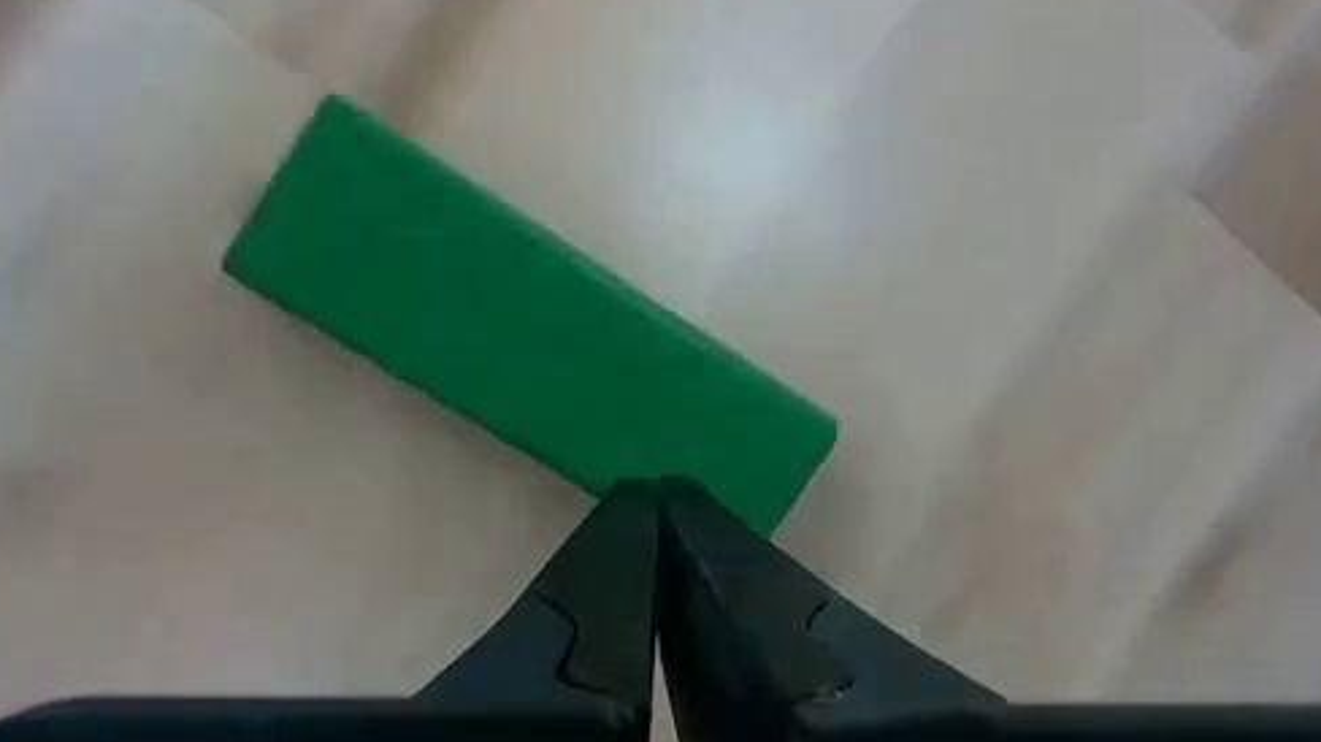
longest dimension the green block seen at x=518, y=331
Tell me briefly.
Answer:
In real life, the green block seen at x=518, y=331 is about 0.068 meters long.
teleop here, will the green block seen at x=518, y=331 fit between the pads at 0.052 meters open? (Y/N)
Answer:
Y.
